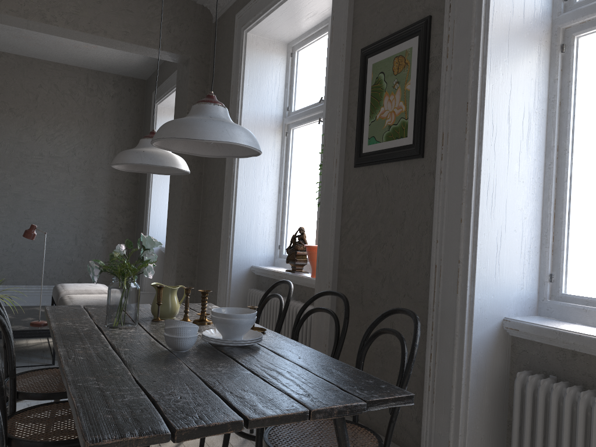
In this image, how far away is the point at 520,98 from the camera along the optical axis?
2038 millimetres

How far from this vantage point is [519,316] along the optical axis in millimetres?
2049

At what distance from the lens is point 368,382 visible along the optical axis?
1.62 m

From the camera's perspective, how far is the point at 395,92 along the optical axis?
2.40 meters

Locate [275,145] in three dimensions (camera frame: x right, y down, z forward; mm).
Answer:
(-374, -647, 4263)

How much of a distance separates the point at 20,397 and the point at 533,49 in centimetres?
255

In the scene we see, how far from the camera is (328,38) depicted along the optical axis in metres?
3.74

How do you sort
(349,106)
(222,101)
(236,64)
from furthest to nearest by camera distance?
(222,101) → (236,64) → (349,106)

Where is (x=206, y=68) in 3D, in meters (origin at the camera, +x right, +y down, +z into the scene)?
(-1.08, -1.47, 4.90)

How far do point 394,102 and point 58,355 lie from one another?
1.72 metres

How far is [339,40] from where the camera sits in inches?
111

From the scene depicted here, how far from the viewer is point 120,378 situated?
151cm

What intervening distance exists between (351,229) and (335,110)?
0.67 metres

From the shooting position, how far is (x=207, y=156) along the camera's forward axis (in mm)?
1974

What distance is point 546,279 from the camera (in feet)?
6.84

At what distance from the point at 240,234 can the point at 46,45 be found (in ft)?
13.7

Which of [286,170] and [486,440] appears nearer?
[486,440]

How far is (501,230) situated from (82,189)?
21.5ft

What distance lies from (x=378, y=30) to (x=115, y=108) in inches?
228

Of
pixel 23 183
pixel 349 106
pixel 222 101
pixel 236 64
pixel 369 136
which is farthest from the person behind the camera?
pixel 23 183

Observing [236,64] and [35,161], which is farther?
[35,161]

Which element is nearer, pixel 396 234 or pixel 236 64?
pixel 396 234

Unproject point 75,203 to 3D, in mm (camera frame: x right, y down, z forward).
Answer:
(-3365, -277, 7101)
